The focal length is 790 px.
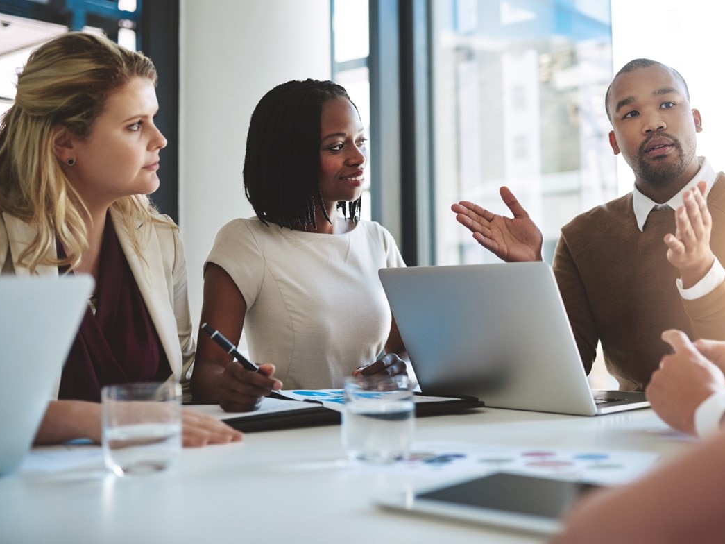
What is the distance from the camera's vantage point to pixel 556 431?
43.1 inches

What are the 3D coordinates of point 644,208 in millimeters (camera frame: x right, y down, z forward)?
(720, -162, 2002)

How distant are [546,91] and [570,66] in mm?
133

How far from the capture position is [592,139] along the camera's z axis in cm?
280

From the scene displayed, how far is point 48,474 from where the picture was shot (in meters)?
0.89

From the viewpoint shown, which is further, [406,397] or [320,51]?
[320,51]

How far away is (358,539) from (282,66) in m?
3.07

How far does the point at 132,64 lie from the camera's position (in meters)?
1.82

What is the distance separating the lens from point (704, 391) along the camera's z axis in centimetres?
96

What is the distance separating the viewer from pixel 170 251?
6.16 ft

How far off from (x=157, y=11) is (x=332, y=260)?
183 centimetres

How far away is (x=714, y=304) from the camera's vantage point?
152 cm

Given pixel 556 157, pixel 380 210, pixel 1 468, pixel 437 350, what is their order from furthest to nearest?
pixel 380 210
pixel 556 157
pixel 437 350
pixel 1 468

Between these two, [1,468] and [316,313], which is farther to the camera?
[316,313]

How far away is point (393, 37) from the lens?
3.51m

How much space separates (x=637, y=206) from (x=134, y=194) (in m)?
1.25

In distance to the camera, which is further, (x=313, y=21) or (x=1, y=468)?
(x=313, y=21)

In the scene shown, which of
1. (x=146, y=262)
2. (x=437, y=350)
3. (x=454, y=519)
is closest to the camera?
(x=454, y=519)

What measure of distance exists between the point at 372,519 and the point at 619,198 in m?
1.68

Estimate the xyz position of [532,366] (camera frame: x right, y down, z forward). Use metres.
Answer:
(0.27, 0.15, 1.26)

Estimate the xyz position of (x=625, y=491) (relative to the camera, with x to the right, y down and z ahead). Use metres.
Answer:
(0.13, 0.11, 0.38)

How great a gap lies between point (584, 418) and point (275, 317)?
99 centimetres

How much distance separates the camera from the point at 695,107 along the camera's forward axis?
2.28 m
